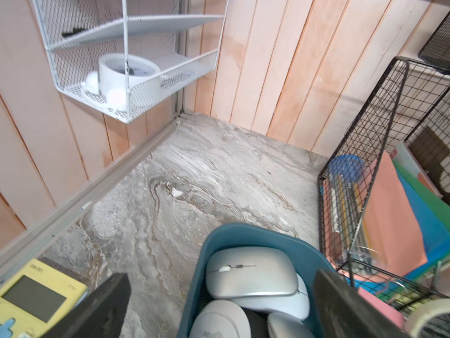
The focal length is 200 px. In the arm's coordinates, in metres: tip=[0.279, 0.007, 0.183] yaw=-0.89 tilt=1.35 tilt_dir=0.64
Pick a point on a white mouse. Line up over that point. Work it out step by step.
White mouse: pixel (293, 304)
Spot straight below the gripper: below the picture
Gap right in the picture ≈ 0.112 m
Gap up in the picture ≈ 0.039 m
Picture right, in the arm's axes = (cos(yaw), sin(yaw)) = (cos(-0.89), sin(-0.89)) = (0.629, -0.777)
Picture up, in the arm's axes = (-sin(yaw), cos(yaw)) = (0.777, 0.629)
Move = gap right × picture right + gap up × picture up = 0.112 × (0.629, -0.777) + 0.039 × (0.777, 0.629) = (0.101, -0.062) m
Goal = tip + move = (0.279, 0.007) + (0.101, -0.062) = (0.380, -0.055) m
Length of the move = √(0.101² + (-0.062)²) = 0.119 m
Lined up before moving (within 0.02 m)? 0.119 ≥ 0.02, so no
